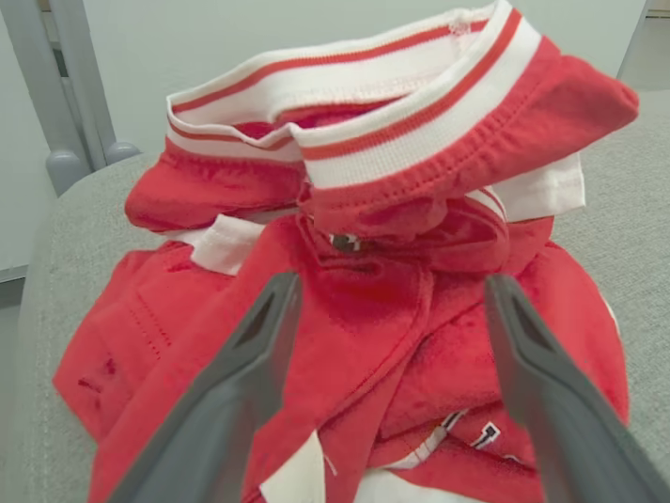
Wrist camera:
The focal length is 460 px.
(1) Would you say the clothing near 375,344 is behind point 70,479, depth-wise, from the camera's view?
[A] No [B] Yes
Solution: [A]
